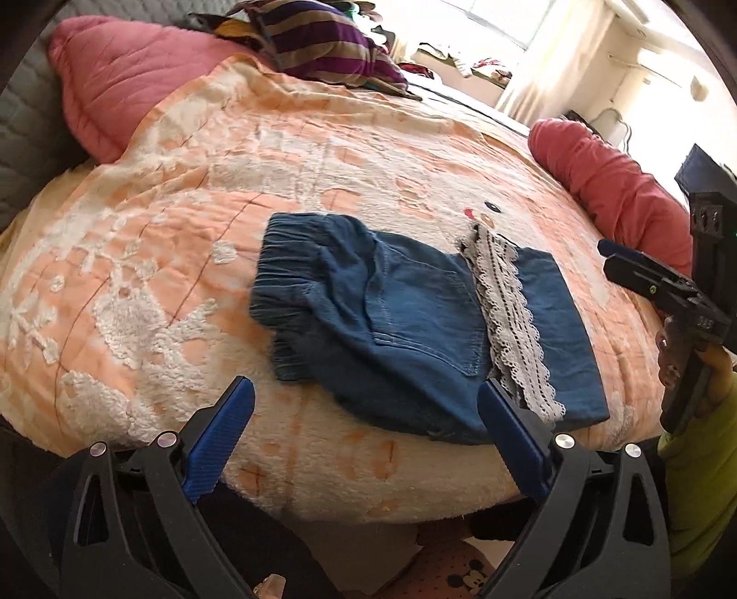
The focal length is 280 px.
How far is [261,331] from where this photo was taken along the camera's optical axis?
0.180m

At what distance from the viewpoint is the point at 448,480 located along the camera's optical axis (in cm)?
17.0

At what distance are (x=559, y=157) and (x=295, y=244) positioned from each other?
1.013m

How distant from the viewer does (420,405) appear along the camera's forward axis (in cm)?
15.1

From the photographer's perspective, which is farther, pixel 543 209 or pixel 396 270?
pixel 543 209

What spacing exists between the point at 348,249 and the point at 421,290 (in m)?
0.081

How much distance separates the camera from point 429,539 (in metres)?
0.412

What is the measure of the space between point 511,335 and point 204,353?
22.8 cm

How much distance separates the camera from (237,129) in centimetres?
34.9

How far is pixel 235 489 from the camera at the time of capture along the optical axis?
128 mm

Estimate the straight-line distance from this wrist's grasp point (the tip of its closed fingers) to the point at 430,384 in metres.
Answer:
0.044

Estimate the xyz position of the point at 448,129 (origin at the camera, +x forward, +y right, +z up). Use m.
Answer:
(0.586, 0.206, 0.433)

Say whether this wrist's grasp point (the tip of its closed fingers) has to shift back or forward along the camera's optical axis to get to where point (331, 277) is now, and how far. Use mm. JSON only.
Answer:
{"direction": "forward", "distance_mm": 31}

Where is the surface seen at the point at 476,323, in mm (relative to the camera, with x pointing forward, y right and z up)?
(229, 94, -17)

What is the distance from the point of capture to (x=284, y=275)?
157 mm

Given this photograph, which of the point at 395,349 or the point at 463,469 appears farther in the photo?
the point at 463,469

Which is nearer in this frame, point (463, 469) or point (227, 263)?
point (463, 469)

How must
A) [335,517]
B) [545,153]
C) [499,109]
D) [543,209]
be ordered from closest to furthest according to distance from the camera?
1. [335,517]
2. [543,209]
3. [545,153]
4. [499,109]

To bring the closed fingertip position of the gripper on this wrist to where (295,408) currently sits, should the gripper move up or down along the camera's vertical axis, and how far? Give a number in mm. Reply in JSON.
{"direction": "down", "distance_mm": 28}

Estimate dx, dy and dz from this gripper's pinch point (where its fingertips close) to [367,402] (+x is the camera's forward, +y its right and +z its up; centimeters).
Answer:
(1.8, 0.1, -1.9)

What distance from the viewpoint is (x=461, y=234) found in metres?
0.335

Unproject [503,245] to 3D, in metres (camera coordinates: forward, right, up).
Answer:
(0.285, 0.154, 0.066)

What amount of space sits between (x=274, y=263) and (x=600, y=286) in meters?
0.571

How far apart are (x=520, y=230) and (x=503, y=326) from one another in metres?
0.273

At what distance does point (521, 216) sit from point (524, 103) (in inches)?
111.95

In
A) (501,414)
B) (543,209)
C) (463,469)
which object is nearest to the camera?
(501,414)

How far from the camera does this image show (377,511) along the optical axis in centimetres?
15.9
